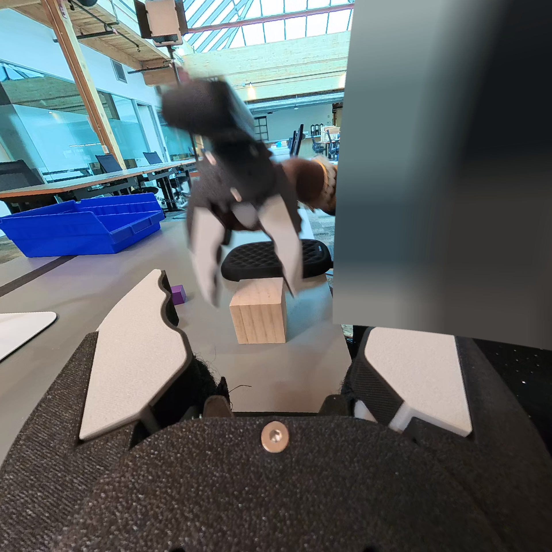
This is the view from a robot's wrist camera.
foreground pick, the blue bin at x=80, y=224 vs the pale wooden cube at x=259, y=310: The pale wooden cube
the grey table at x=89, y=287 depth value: 403 mm
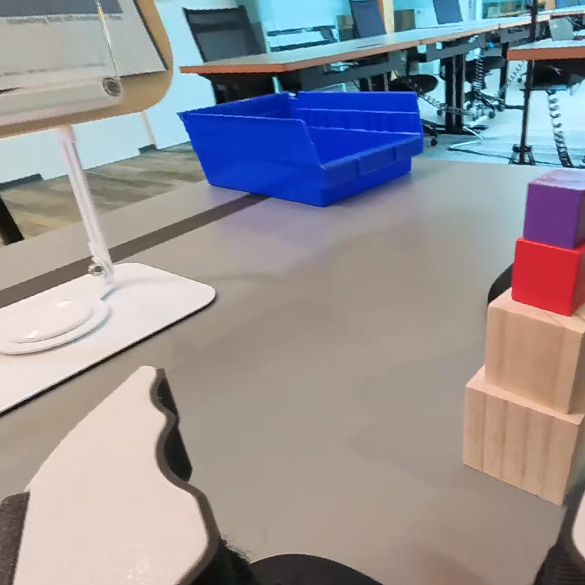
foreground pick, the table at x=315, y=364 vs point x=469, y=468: Point x=469, y=468
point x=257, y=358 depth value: 340 mm
